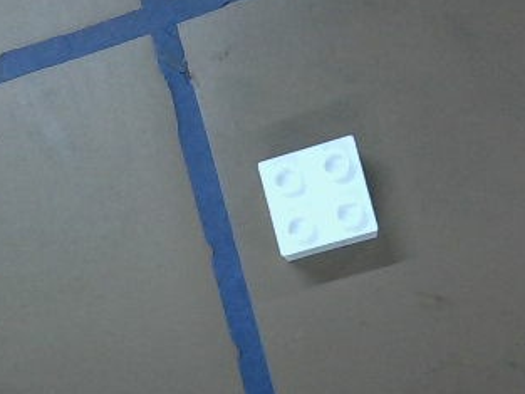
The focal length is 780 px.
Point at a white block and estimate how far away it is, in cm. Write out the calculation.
Position in the image: (312, 186)
Opposite edges: (304, 149), (331, 248)
Span in pixels = sqrt((331 - 304)**2 + (248 - 149)**2) = 103 px
Real span ~ 3.3 cm
Distance = focal length * real span / span in pixels = 780 * 3.3 / 103 = 25.0 cm
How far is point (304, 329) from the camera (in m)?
0.266
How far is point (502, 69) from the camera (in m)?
0.255
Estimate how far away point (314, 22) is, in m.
0.268
